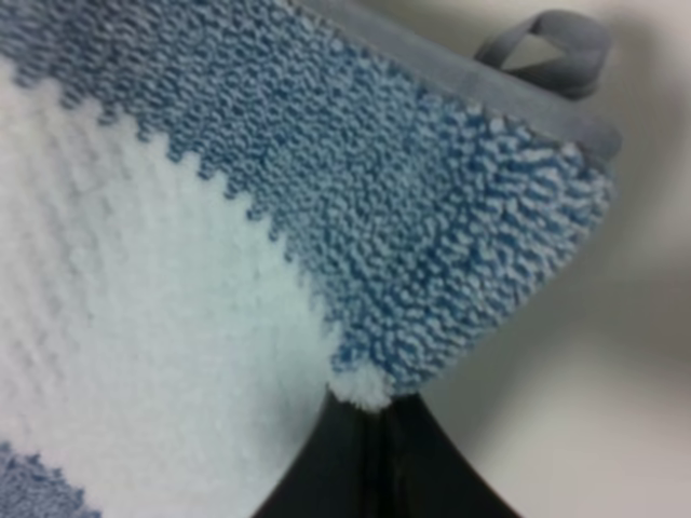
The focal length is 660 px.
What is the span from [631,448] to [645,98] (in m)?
0.099

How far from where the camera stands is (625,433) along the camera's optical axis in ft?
0.618

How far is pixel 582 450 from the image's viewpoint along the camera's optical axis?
0.191m

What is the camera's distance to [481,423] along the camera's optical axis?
0.189 metres

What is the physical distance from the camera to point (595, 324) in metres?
0.176

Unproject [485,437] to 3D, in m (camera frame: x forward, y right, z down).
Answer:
(0.191, 0.040, 0.052)

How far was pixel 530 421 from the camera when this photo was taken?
0.188m

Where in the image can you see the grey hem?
(464, 82)

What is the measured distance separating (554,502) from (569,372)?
44mm

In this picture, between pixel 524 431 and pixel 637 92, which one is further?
pixel 524 431

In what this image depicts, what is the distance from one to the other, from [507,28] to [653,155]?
0.047m

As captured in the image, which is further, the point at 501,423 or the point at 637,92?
the point at 501,423

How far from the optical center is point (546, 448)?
7.54 inches

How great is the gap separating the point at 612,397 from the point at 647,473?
2.8 cm

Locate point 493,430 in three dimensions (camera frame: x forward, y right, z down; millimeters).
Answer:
(190, 42, 49)

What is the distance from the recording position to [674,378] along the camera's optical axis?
18.1cm

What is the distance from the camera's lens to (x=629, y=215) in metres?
0.165
